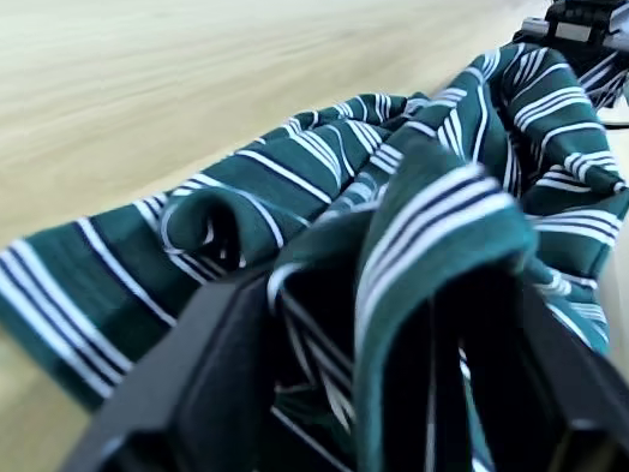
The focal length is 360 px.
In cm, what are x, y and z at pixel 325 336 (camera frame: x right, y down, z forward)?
(0.2, 2.1, 7.5)

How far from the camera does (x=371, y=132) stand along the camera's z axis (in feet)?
0.545

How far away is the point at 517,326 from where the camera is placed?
0.198ft

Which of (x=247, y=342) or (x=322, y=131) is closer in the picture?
(x=247, y=342)

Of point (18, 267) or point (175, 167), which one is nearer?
point (18, 267)

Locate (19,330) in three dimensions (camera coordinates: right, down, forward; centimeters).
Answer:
(-6.9, 2.2, 8.9)

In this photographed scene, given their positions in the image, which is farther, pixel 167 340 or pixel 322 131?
pixel 322 131

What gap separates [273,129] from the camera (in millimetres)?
173

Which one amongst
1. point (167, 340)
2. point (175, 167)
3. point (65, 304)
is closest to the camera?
point (167, 340)

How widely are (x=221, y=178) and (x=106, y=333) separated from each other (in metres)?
0.052

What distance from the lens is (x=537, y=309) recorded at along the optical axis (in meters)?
0.063

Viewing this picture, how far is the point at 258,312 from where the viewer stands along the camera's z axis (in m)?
0.071

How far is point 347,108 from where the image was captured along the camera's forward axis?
0.195 meters

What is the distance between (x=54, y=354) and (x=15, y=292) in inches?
0.72

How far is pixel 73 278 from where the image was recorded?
0.321 feet

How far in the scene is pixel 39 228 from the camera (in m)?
0.104

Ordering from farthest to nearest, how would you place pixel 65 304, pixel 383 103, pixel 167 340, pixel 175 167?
pixel 383 103 → pixel 175 167 → pixel 65 304 → pixel 167 340

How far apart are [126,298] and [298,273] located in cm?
5.2

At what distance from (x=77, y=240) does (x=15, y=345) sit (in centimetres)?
2.9

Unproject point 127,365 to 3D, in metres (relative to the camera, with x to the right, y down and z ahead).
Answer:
(-0.046, 0.032, 0.092)

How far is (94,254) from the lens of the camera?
10.2 centimetres

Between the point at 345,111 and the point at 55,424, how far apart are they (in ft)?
0.557

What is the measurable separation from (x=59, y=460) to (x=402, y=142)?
0.151 m
